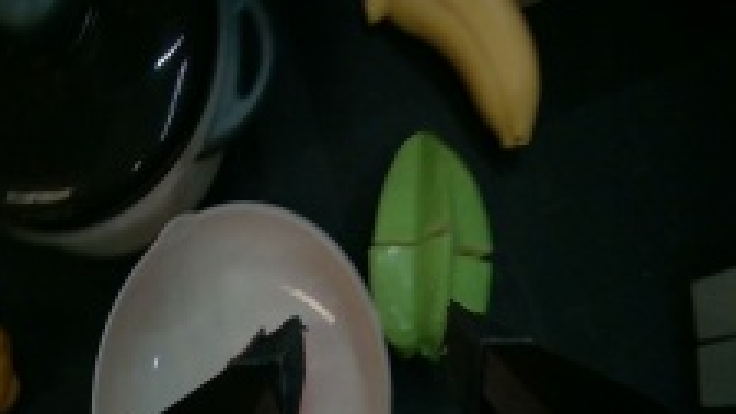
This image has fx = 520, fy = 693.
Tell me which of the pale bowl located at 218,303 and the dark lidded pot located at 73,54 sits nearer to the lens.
the dark lidded pot

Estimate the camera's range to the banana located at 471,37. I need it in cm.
roughly 23.3 centimeters

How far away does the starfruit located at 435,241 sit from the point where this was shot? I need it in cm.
roughly 20.2 centimeters

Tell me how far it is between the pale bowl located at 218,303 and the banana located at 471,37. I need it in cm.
roughly 14.5 centimeters

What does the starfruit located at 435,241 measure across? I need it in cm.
roughly 5.0 centimeters

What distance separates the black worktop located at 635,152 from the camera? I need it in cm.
roughly 25.3 centimeters

